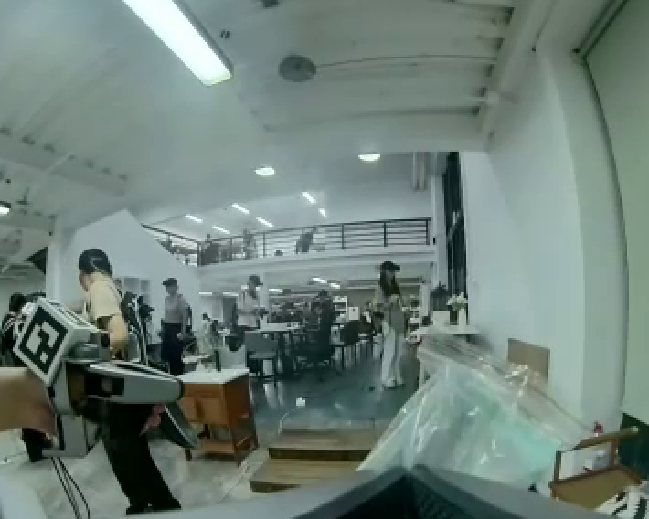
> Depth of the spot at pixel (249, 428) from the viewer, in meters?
~2.309m
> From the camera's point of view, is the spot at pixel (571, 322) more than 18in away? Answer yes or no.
Yes
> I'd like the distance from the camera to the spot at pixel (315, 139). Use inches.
~101.4in
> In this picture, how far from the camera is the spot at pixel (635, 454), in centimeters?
~54.4cm
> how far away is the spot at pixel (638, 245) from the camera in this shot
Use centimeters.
~68.0cm
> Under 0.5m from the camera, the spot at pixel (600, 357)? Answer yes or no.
No
